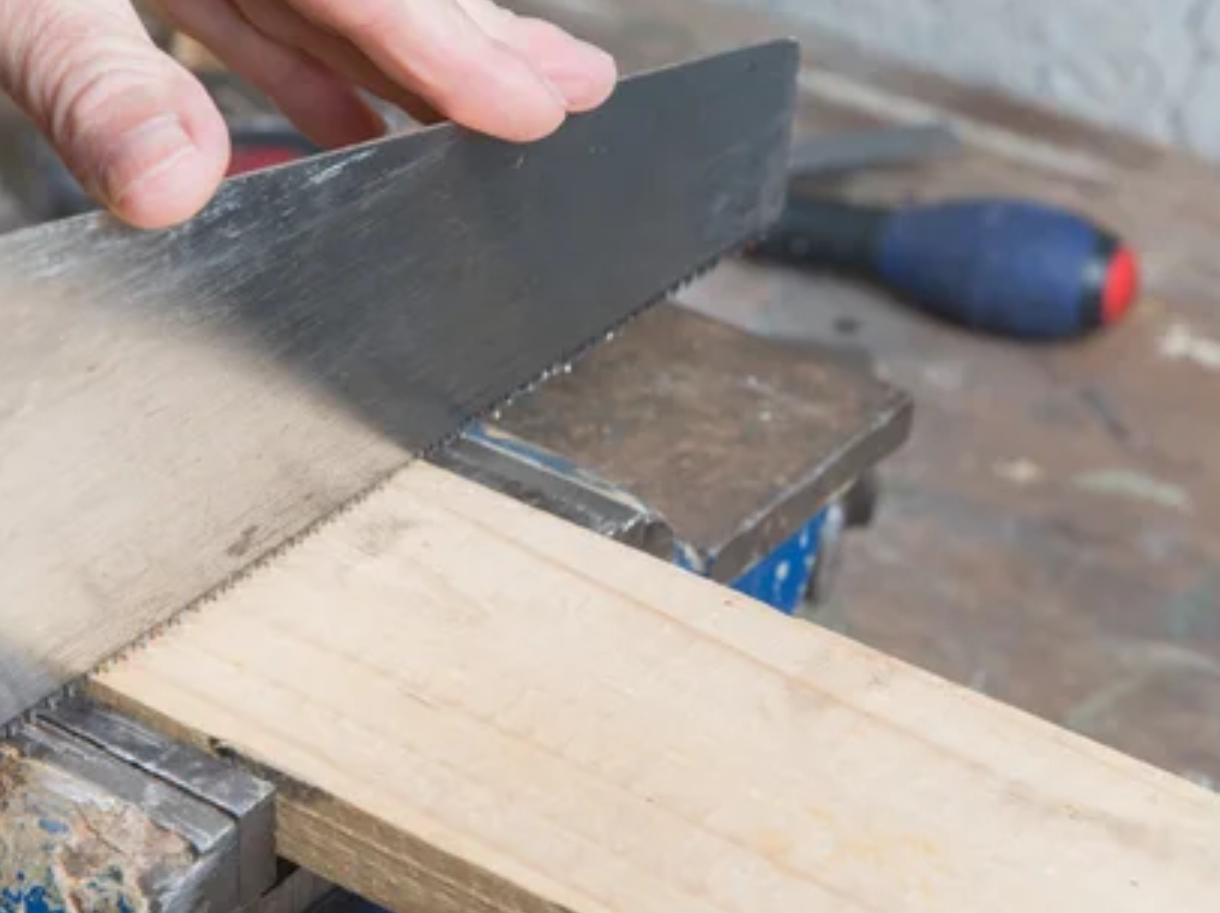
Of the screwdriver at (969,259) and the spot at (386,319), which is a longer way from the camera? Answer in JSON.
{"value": "screwdriver at (969,259)"}
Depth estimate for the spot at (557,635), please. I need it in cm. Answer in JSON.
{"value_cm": 59.3}
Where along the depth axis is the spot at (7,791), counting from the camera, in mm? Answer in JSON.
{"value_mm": 575}
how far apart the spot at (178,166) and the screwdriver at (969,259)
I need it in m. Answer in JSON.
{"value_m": 0.504}
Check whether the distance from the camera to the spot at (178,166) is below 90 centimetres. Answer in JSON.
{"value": true}
